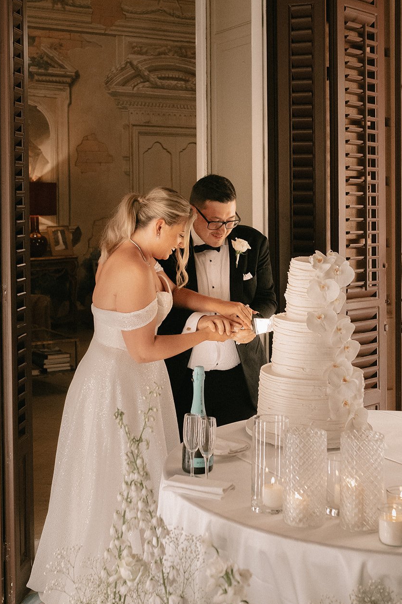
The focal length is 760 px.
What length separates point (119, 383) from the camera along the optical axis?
2.87 metres

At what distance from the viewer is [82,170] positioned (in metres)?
9.61

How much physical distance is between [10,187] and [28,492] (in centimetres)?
128

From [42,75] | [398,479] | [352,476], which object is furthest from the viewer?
[42,75]

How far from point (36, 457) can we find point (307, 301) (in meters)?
3.46

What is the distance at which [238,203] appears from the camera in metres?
3.92

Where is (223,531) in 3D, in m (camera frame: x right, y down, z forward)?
(0.05, 0.53, 1.77)

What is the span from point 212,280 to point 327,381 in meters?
1.22

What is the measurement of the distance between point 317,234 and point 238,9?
49.4 inches

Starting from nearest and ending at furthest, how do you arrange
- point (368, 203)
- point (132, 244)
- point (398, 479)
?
point (398, 479), point (132, 244), point (368, 203)

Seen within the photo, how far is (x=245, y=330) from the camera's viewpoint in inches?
115

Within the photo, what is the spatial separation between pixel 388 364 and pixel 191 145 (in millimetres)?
6766

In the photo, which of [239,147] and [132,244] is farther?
[239,147]

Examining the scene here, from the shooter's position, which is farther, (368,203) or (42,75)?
(42,75)

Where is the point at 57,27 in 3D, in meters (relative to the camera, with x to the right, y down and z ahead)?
(-1.74, -3.32, 9.05)

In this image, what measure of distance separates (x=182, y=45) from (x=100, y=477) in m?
8.10

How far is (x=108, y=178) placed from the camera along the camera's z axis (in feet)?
32.1

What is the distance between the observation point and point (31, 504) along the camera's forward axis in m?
3.24

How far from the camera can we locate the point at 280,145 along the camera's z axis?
3.64 meters

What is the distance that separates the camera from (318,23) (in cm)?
348

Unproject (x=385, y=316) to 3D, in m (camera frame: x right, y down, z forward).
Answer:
(0.94, 0.07, 3.84)

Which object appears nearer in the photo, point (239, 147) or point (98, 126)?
point (239, 147)

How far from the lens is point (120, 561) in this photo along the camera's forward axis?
3.88ft
